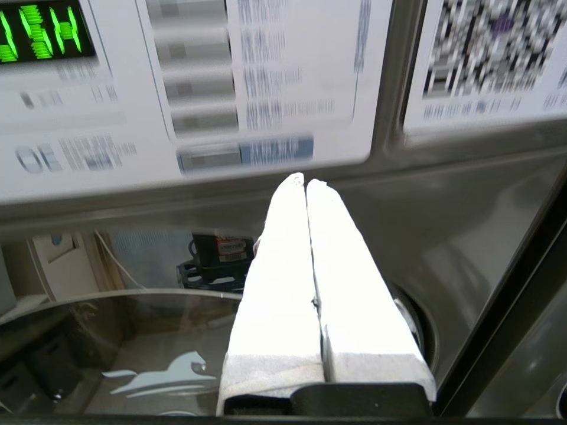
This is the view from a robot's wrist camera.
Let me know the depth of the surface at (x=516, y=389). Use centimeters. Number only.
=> 48.6
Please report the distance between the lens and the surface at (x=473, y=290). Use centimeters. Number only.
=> 32.1
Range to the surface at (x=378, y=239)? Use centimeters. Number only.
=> 25.0
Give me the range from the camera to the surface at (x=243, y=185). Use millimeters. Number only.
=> 198
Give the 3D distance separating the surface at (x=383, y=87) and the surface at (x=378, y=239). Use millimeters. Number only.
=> 104
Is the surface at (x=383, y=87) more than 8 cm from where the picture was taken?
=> Yes.
